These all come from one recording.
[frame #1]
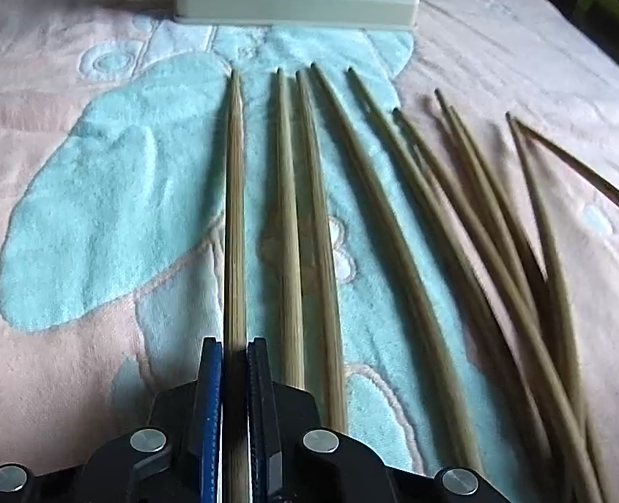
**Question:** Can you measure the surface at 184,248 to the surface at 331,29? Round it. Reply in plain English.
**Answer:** The distance separating the surface at 184,248 and the surface at 331,29 is roughly 22 centimeters.

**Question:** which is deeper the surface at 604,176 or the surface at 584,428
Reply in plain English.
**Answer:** Comparing the surface at 604,176 with the surface at 584,428, the object at greater depth is the surface at 604,176.

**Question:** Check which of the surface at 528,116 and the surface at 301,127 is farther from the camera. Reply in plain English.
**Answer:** Of the pair the surface at 528,116 and the surface at 301,127, the one farther out is the surface at 528,116.

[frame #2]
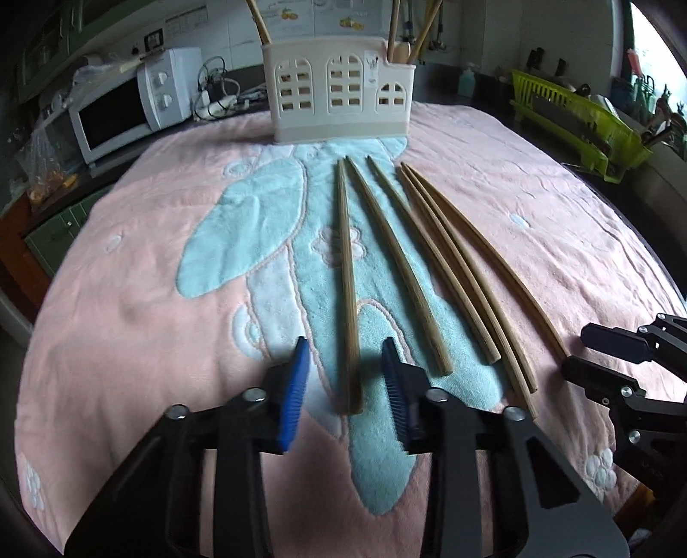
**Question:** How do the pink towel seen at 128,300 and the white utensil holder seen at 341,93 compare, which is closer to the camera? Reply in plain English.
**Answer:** Of the pink towel seen at 128,300 and the white utensil holder seen at 341,93, nearest the camera position is the pink towel.

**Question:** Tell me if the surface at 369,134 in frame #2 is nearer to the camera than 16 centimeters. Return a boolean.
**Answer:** False

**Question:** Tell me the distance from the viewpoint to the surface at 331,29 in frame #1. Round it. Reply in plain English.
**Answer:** The surface at 331,29 in frame #1 sits 30 centimeters from the camera.

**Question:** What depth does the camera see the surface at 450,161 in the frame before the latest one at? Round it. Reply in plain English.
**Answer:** The distance from the camera to the surface at 450,161 in the frame before the latest one is 22 centimeters.

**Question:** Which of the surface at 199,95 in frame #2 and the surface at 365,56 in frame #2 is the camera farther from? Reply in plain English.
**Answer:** Depth comparison of the surface at 199,95 in frame #2 and the surface at 365,56 in frame #2: the farther is the surface at 199,95 in frame #2.

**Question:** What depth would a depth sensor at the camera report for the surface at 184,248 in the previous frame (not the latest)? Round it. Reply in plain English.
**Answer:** From the lens, the surface at 184,248 in the previous frame (not the latest) is about 16 centimeters away.

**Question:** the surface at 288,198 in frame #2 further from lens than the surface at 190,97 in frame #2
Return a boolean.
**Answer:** False

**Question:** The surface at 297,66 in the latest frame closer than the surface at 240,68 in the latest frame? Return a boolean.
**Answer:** True

